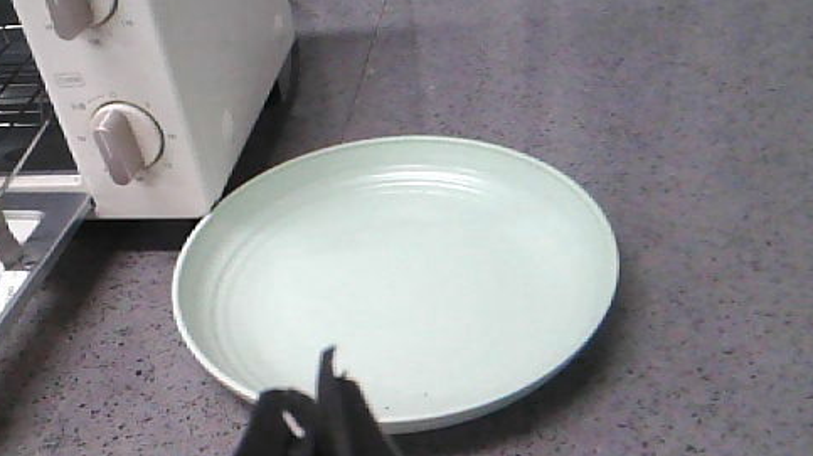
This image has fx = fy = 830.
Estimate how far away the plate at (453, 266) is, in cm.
35.6
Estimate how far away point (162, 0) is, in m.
0.357
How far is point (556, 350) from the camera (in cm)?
32.2
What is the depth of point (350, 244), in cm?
41.7
